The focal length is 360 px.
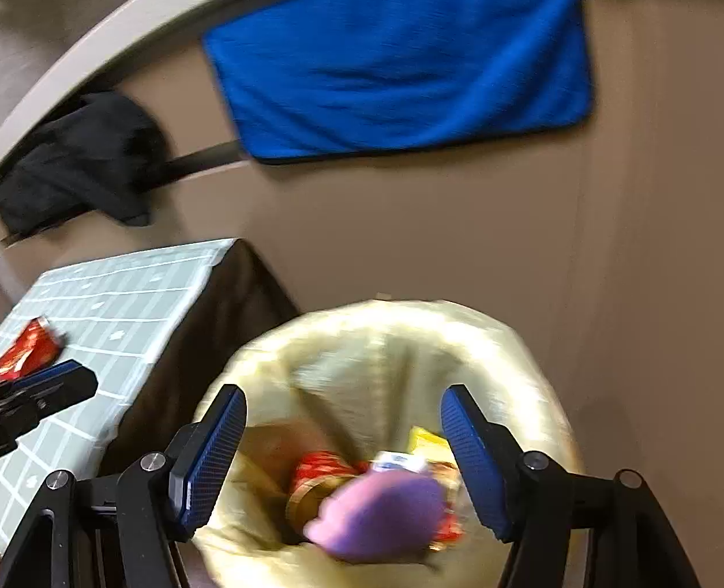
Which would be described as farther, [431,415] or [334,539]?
[431,415]

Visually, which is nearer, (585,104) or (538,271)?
(585,104)

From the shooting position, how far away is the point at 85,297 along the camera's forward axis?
0.422m

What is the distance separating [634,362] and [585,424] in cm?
17.8

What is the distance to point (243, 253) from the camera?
0.423 meters

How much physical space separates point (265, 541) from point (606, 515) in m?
0.192

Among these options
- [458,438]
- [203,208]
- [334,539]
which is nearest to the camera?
[458,438]

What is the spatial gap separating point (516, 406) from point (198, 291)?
32.5cm

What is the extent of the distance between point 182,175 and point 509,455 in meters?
0.454

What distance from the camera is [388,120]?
30.3 cm

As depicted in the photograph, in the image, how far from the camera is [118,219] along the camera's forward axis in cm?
42.0

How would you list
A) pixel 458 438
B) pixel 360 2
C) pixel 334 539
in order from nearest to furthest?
pixel 458 438, pixel 334 539, pixel 360 2

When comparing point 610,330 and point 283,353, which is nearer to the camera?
point 283,353

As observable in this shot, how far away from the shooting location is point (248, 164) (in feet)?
1.202

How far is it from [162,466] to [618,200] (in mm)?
422

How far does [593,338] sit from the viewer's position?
0.410 metres

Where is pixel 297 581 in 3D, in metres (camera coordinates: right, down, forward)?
(-0.030, 0.144, 0.133)

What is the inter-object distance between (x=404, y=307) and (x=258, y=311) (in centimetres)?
22.9

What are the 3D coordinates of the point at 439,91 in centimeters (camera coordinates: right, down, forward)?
(7.1, -18.0, 27.5)

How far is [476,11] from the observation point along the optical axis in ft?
0.712

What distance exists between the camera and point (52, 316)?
0.412 metres

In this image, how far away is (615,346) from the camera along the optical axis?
342 mm

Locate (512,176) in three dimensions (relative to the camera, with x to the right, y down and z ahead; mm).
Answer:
(153, -118, 322)
